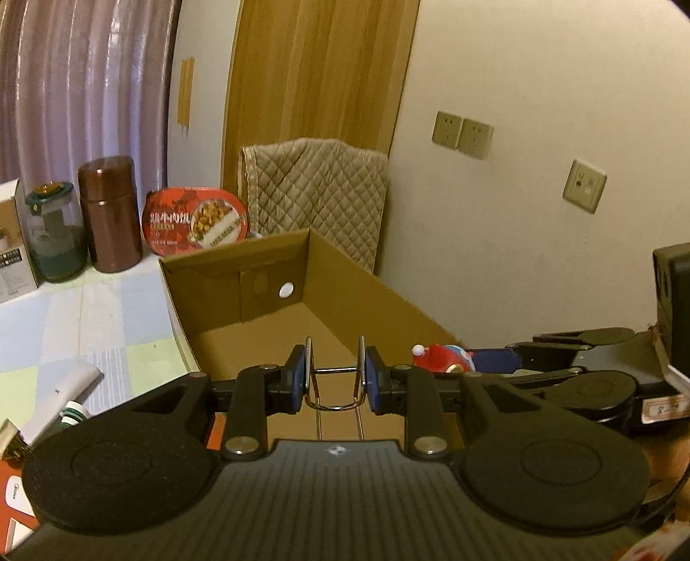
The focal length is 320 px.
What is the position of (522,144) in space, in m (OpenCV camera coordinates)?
(0.417, -0.297, 0.599)

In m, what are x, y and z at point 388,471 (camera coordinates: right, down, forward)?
(0.010, 0.037, 0.053)

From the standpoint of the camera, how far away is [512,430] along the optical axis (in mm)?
59

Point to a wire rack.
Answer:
(334,389)

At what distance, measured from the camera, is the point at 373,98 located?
30.20 inches

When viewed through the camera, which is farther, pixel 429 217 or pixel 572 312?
pixel 429 217

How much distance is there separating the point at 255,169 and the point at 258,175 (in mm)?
15

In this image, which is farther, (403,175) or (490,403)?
(403,175)

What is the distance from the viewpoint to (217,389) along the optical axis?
95 mm

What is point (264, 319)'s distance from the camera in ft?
1.507

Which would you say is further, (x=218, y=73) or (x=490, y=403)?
(x=218, y=73)

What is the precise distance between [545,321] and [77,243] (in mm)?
995

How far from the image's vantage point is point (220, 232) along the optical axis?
1.832ft

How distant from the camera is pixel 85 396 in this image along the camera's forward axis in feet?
0.920

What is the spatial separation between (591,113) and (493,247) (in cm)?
41.3

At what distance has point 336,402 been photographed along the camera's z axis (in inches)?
14.33

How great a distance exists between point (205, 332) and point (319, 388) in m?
0.173

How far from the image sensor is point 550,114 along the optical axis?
52.1 cm
